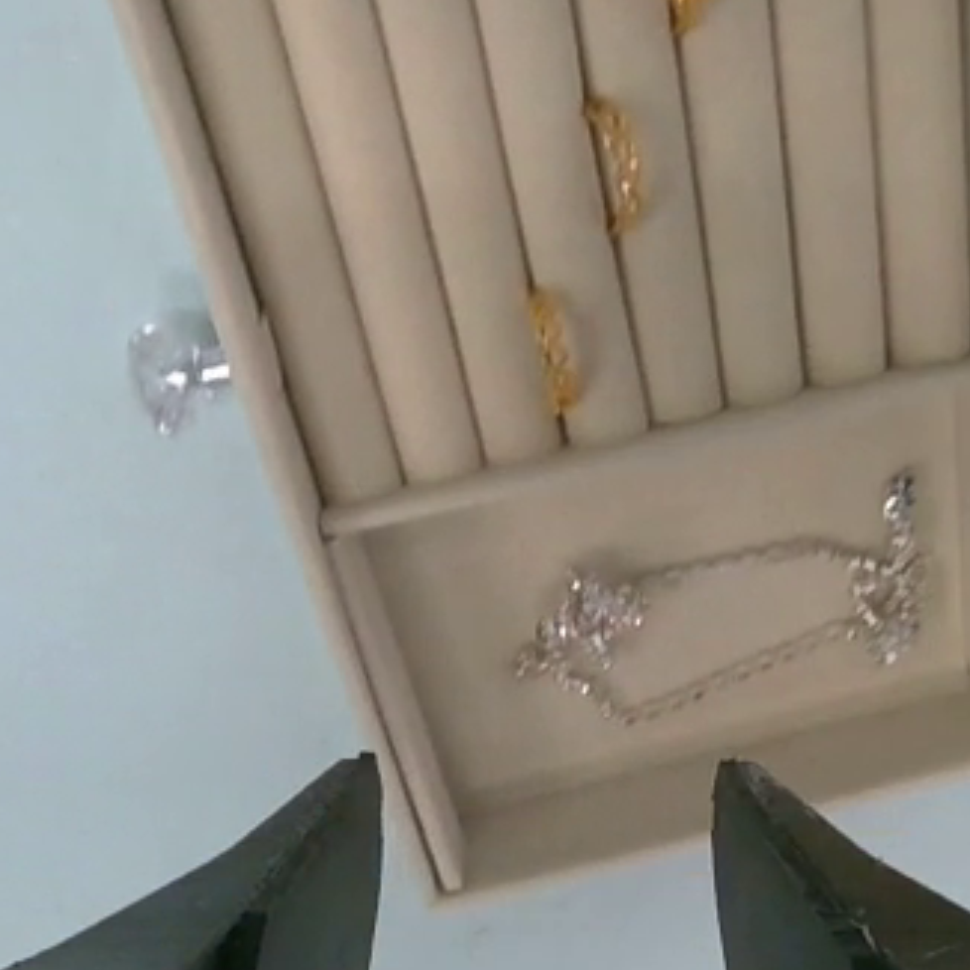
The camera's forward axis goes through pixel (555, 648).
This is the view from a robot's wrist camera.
Query: Please provide the x, y, z coordinates, in cm, of the crystal knob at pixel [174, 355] in a frame centered at the closed fingertips of the gripper and aligned with the camera (x right, y down, z forward).
Result: (-6.2, -6.5, 4.3)
